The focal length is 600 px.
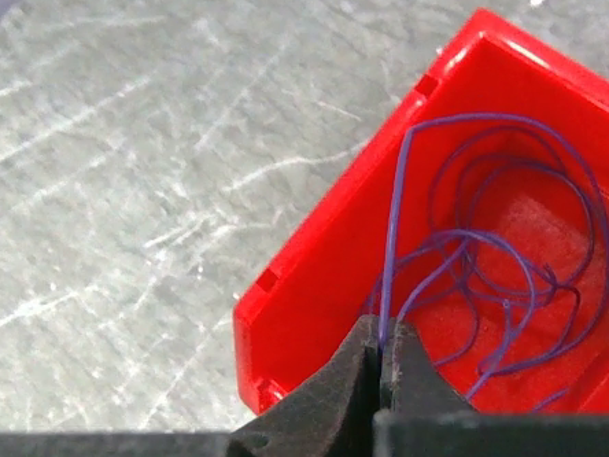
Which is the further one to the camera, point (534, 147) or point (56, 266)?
point (56, 266)

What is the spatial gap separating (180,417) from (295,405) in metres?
0.237

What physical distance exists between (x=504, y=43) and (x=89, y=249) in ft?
0.849

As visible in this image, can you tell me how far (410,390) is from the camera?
91 mm

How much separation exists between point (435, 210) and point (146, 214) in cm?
17.0

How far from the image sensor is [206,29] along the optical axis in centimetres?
36.7

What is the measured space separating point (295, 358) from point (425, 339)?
5.9 centimetres

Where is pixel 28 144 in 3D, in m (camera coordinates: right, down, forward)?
(-0.167, -0.051, 0.404)

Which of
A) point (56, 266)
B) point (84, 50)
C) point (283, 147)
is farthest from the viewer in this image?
point (84, 50)

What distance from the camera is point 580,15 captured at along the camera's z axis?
271 mm

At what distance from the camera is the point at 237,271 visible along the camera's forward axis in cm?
31.6

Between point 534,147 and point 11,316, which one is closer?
point 534,147

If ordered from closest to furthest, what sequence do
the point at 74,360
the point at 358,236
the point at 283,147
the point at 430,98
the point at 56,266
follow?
the point at 430,98 → the point at 358,236 → the point at 283,147 → the point at 74,360 → the point at 56,266

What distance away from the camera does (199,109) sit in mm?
354

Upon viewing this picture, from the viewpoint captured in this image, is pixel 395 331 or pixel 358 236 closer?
pixel 395 331

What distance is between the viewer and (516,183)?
0.262 meters

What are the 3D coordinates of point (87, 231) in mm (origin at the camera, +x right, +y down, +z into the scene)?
(-121, 2, 365)

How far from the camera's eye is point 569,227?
247 mm

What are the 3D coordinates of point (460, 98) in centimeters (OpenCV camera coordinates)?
(5.8, -4.8, 21.6)

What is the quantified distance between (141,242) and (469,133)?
195 millimetres

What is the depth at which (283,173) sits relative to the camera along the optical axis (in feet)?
1.047

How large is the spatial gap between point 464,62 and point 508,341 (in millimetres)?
118

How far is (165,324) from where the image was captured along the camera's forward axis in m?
0.326
